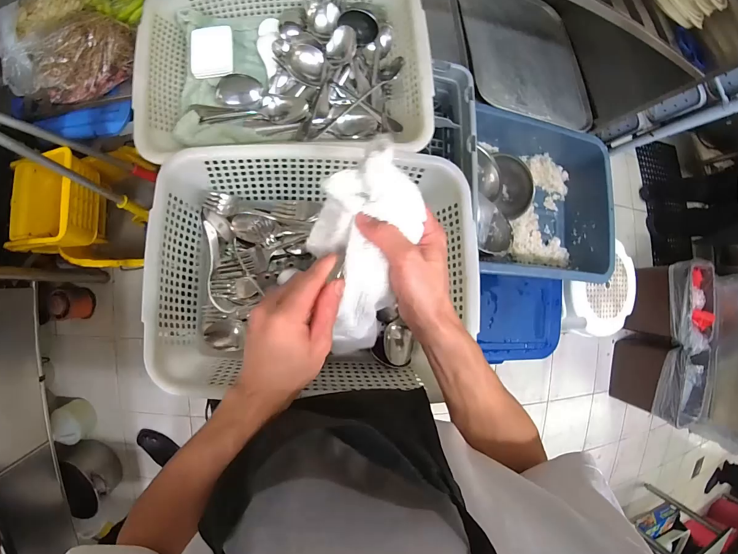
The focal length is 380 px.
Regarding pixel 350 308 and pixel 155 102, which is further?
pixel 155 102

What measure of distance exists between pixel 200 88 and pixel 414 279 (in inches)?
17.68

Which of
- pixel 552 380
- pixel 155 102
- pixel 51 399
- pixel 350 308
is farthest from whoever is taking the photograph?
pixel 552 380

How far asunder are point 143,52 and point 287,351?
45.2cm

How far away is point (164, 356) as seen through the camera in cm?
39.1

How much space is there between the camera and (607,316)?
3.436 feet

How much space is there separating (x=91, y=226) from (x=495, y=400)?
101.1 centimetres

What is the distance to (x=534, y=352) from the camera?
3.340ft

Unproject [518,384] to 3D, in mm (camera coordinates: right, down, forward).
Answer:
(663, 449, 1520)

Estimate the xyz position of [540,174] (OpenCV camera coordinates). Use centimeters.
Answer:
(49.4, -29.0, 97.3)

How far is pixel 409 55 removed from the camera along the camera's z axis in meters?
0.474

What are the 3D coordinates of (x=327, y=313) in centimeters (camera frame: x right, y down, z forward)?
(-3.7, 3.2, 33.3)

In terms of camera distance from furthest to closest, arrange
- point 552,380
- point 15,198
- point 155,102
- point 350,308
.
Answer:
point 552,380
point 15,198
point 155,102
point 350,308

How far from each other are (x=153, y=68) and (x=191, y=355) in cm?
41.4

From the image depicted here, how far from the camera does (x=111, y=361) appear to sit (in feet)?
4.097

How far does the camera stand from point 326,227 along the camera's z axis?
0.372 meters

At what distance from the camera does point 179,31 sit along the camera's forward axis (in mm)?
458

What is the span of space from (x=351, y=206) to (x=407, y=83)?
260 millimetres

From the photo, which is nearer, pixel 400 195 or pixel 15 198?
pixel 400 195

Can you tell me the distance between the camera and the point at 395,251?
13.14 inches

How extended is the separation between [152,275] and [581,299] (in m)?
1.113

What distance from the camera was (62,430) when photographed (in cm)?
97.4

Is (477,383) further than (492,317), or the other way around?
(492,317)
